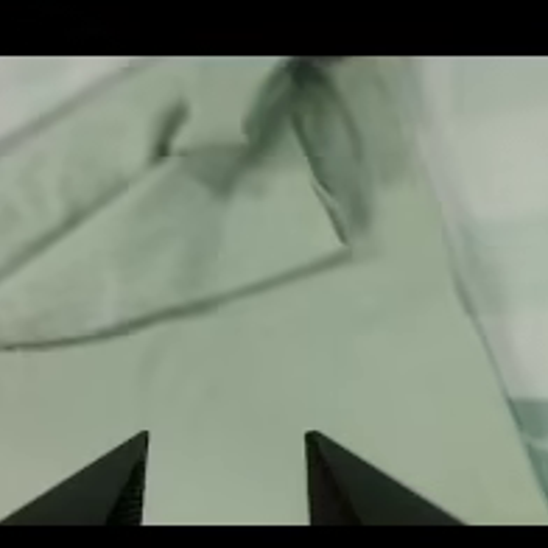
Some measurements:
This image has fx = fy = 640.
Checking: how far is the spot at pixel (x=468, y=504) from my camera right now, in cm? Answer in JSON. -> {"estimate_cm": 29.8}
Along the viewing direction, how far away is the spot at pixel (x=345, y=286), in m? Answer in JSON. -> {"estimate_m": 0.311}
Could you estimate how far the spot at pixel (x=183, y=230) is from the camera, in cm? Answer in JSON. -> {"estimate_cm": 35.3}
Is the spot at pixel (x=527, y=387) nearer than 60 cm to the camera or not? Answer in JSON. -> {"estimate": true}
